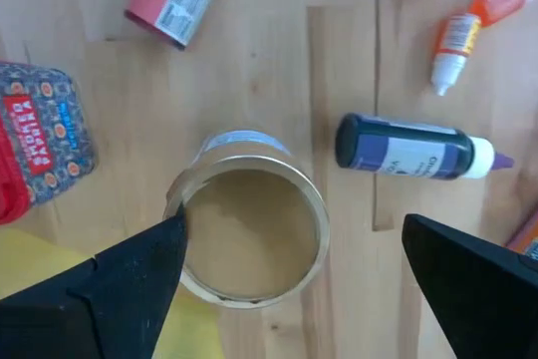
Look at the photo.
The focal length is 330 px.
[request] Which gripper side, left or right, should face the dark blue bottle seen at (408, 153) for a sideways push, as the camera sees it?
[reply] Right.
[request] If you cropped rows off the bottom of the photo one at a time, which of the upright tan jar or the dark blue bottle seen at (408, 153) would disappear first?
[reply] The upright tan jar.
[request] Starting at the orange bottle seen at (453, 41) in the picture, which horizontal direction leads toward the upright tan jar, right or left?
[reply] Left.
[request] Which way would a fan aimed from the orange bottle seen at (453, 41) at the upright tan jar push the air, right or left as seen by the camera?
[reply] Left.
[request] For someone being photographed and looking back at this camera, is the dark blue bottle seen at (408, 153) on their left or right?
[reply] Left.
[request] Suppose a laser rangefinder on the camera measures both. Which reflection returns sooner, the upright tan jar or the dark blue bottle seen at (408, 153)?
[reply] The upright tan jar.
